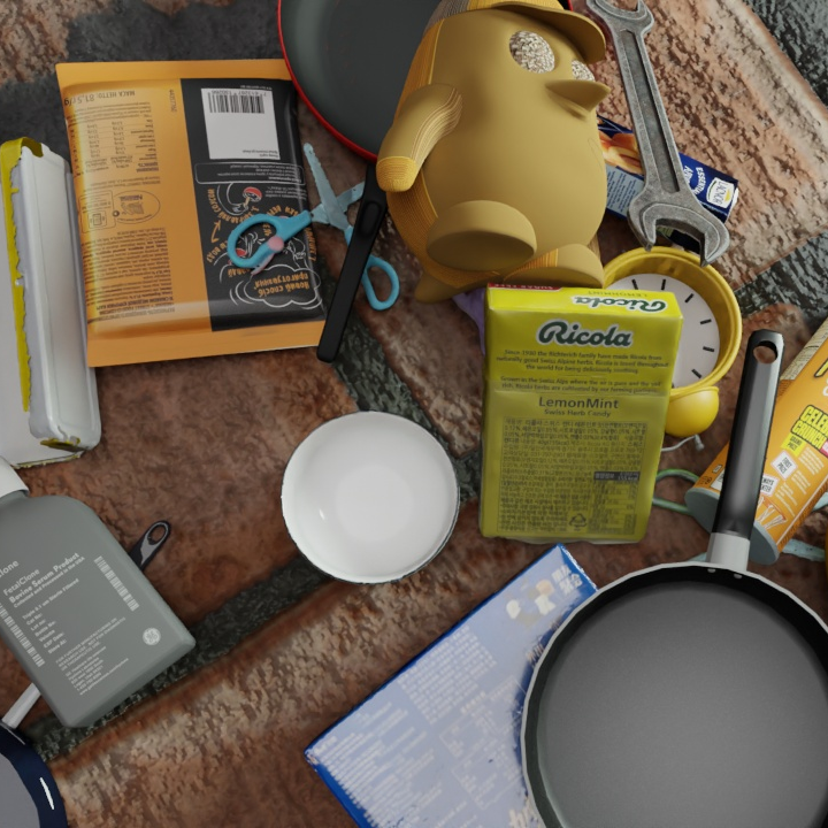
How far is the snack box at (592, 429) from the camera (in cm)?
69.2
